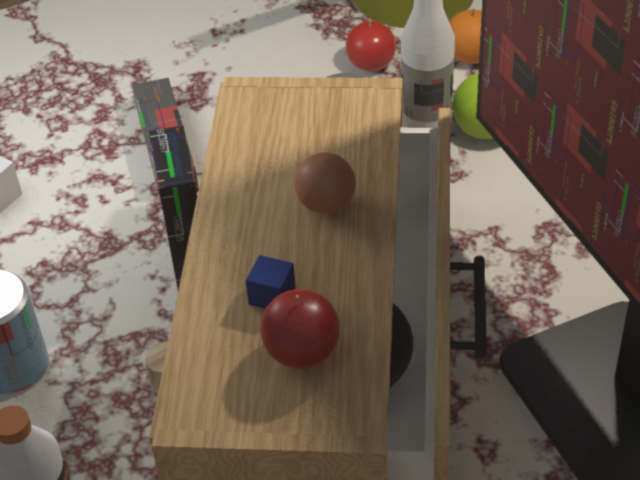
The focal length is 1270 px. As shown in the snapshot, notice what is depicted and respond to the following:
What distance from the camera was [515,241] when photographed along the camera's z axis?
1.38 meters

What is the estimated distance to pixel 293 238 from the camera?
1.16 meters

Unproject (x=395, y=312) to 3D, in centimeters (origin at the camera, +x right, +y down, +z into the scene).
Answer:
(7.4, 7.1, 124.5)

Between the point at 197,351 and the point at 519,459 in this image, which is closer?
the point at 197,351

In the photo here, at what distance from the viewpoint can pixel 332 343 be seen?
1.03 metres

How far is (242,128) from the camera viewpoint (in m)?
1.27

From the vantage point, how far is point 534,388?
1230 mm

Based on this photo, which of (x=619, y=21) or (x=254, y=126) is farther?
(x=254, y=126)

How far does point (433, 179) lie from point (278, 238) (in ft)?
0.64

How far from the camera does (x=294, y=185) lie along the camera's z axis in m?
1.16

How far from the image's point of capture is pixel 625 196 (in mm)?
1076

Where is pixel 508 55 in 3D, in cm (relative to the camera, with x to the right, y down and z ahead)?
(17.7, -17.4, 119.5)

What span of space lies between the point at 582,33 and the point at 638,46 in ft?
0.27

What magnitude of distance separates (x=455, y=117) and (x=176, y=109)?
0.33m

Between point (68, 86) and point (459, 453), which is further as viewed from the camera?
point (68, 86)

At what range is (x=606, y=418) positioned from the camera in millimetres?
1201

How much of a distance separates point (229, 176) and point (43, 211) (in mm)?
325
